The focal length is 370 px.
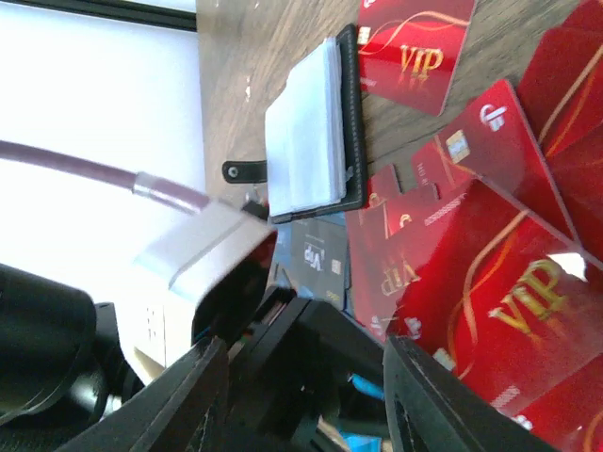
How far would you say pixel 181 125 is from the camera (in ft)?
2.64

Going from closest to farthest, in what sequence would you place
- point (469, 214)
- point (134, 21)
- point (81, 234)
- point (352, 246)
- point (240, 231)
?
point (240, 231) < point (469, 214) < point (352, 246) < point (81, 234) < point (134, 21)

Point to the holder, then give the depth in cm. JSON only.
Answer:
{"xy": [311, 132], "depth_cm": 23.5}

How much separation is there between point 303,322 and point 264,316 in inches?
0.79

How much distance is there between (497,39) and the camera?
4.93 inches

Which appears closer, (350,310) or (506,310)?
(506,310)

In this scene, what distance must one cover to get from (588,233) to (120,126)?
824 mm

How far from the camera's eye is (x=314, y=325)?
0.15 m

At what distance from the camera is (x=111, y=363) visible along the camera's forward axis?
0.568 feet

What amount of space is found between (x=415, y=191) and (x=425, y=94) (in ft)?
0.14

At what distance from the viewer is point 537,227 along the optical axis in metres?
0.11

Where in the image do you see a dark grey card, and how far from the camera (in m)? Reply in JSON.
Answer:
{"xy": [323, 259], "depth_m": 0.255}

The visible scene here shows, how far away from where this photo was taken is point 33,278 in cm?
15.5

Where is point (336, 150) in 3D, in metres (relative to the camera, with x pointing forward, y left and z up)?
(0.213, -0.021, 0.044)

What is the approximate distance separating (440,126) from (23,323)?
0.18m

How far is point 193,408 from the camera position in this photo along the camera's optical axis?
0.06 m

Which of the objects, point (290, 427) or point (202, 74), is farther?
point (202, 74)

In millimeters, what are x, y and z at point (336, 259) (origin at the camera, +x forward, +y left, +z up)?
(238, -24, -22)

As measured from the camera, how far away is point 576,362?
0.341 ft
